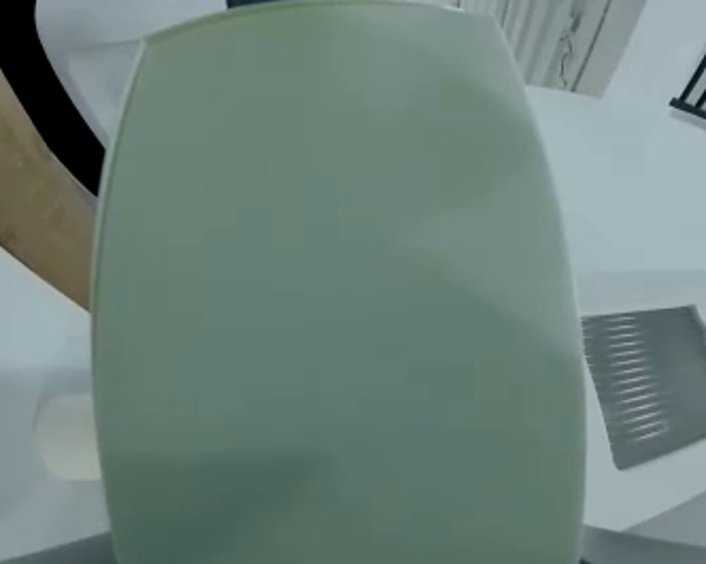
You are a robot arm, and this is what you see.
depth reading for the board at pixel x=339, y=318 (metres)	0.06
camera depth of the point at x=58, y=465 (metres)	0.22
est. distance the point at x=309, y=222 to the board at pixel x=339, y=318 (metres)	0.02
the point at x=477, y=303 distance from lens (metres)	0.06
lens-to-point at x=322, y=456 distance (metres)	0.05
less depth (the point at x=445, y=448 vs the point at x=611, y=258)	point at x=445, y=448
